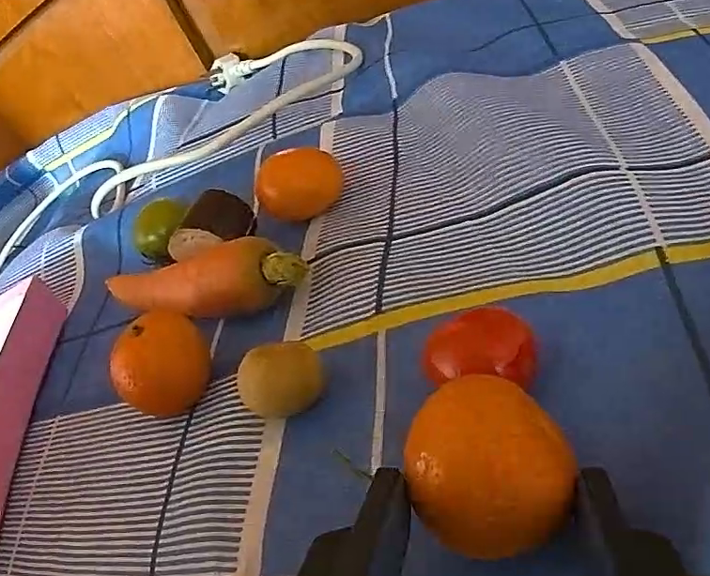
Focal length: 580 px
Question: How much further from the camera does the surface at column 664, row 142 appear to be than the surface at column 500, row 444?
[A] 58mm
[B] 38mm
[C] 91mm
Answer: C

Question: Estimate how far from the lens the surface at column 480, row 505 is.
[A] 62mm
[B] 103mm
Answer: B

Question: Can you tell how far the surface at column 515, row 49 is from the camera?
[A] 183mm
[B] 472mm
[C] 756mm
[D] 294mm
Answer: D

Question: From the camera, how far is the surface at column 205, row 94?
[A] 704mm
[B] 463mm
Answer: B

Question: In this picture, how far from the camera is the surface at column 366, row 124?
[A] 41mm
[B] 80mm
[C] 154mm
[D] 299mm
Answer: D

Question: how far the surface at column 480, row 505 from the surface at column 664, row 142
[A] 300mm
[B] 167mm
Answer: B

